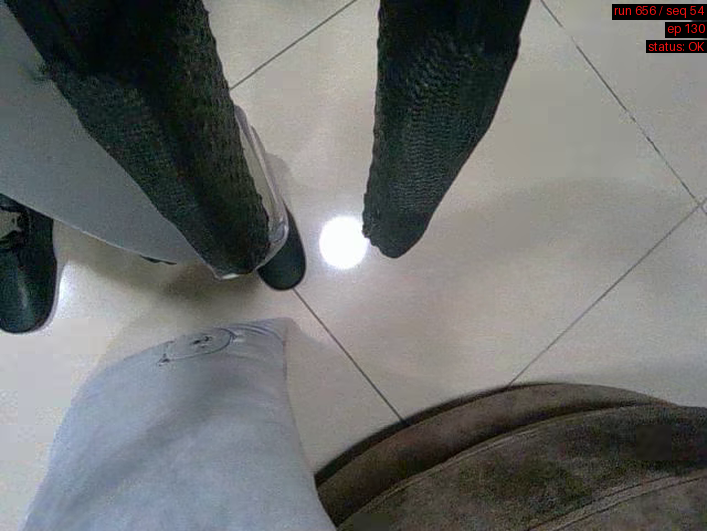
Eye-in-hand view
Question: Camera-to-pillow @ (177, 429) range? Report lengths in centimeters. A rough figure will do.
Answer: Maybe 35 centimetres.

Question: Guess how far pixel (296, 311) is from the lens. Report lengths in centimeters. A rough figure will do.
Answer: I'd say 61 centimetres.

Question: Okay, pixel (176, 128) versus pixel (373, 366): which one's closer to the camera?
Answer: Pixel (176, 128), by the look of it.

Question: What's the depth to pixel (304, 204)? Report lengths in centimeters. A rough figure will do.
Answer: Approximately 62 centimetres.

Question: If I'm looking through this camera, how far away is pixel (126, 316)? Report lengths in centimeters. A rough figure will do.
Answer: 59 centimetres, roughly.

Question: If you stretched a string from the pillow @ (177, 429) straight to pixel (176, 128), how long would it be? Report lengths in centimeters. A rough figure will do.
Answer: About 34 centimetres, straight-line.

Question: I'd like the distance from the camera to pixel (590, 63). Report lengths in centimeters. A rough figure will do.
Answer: Roughly 69 centimetres.

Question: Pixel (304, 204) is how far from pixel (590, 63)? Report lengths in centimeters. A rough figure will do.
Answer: Approximately 49 centimetres.

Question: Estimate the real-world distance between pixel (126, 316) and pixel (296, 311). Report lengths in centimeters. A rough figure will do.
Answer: It's about 23 centimetres.

